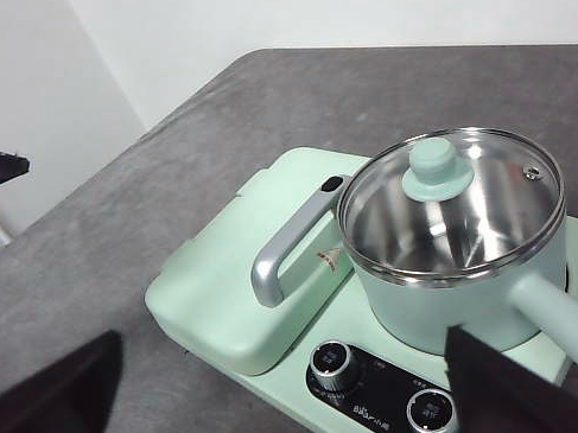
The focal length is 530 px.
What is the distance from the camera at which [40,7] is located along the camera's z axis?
1375mm

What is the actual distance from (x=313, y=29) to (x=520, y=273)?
30.86 inches

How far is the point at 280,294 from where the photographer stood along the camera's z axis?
0.444m

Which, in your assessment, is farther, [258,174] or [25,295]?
[25,295]

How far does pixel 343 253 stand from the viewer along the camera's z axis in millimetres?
479

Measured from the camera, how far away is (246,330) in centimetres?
43.9

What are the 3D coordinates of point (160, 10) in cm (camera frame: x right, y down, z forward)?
(-30.3, -48.8, 126.7)

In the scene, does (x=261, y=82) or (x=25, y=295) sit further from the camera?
(x=261, y=82)

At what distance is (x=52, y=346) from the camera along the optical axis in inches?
25.56

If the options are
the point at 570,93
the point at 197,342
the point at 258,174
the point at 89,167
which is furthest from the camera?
the point at 89,167

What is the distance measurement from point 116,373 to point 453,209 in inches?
11.47

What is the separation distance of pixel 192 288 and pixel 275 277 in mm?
102

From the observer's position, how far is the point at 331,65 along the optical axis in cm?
95.2

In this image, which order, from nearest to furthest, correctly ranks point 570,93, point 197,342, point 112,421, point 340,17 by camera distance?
1. point 197,342
2. point 112,421
3. point 570,93
4. point 340,17

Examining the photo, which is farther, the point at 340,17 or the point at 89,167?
the point at 89,167

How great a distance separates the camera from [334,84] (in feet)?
2.942

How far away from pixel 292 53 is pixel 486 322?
0.807 m

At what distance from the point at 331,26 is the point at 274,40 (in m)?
0.158

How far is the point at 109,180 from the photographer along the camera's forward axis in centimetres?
92.2

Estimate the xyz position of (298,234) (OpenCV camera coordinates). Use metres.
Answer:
(0.008, 0.015, 0.450)

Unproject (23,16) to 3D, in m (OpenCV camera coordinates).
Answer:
(-0.672, -0.508, 1.354)

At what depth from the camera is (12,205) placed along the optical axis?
1478mm

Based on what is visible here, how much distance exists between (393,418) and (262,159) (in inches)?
19.57
